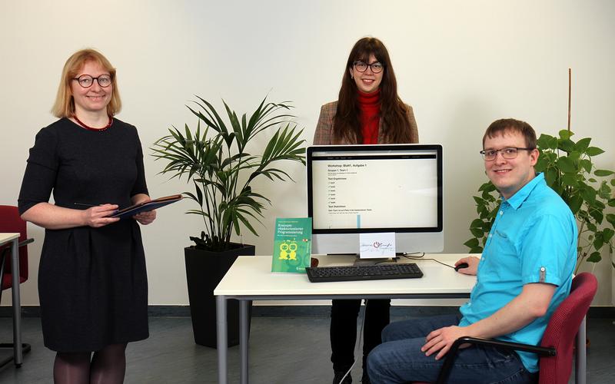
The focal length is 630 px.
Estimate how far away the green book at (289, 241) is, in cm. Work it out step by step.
Edges: (291, 217), (291, 273)
Physical size ~ 21.5 cm
Apparent size = 273 - 217 = 56 px
Distance from the camera = focal length * physical size / apparent size = 630 * 21.5 / 56 = 241.9 cm
